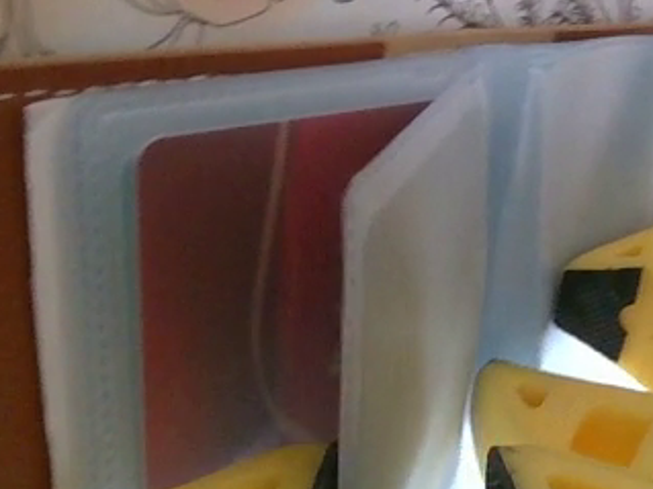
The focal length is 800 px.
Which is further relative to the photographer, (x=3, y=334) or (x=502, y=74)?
(x=502, y=74)

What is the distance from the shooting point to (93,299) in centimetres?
8.7

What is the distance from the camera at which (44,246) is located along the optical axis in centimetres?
8.5

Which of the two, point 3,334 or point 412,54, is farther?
point 412,54

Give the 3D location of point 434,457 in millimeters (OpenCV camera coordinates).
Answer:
(18, 35, 132)

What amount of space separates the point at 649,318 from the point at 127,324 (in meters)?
0.102

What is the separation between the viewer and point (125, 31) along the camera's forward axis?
88mm

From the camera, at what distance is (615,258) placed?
150 mm

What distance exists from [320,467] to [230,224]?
2.9cm

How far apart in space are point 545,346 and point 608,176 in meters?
0.036

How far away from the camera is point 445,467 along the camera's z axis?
5.52 inches

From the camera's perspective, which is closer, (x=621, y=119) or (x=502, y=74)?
(x=502, y=74)

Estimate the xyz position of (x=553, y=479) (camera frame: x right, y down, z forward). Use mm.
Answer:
(22, 23, 78)

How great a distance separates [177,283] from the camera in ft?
0.305

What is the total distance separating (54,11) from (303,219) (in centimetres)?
3.8

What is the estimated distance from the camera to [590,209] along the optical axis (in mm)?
149

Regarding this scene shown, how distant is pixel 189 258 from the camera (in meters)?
0.093

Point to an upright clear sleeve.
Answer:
[408, 250]
